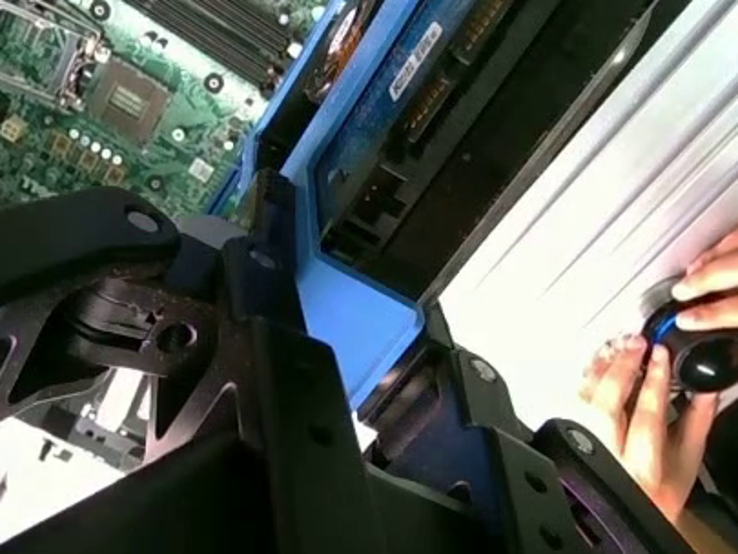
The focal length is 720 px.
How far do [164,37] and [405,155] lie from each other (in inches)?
12.35

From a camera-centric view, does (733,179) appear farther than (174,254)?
Yes

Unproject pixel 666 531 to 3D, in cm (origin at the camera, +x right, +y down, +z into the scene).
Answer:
(4.4, 3.8, 11.2)

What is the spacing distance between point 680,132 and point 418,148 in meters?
0.372

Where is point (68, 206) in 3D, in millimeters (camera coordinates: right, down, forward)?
(-43, -10, 99)

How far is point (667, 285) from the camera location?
501 millimetres

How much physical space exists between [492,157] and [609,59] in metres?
0.025

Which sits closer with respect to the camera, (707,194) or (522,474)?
(522,474)

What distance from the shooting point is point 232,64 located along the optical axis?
407 millimetres

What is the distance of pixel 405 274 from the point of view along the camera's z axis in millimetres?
144

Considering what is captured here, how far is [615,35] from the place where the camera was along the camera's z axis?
0.126 meters

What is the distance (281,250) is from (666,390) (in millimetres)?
417

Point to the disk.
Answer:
[429, 39]

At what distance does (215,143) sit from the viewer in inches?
17.05

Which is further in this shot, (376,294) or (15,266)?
(376,294)

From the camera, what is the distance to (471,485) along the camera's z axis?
103 millimetres

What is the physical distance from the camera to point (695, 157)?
465 millimetres

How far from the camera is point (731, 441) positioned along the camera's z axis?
84.3 centimetres
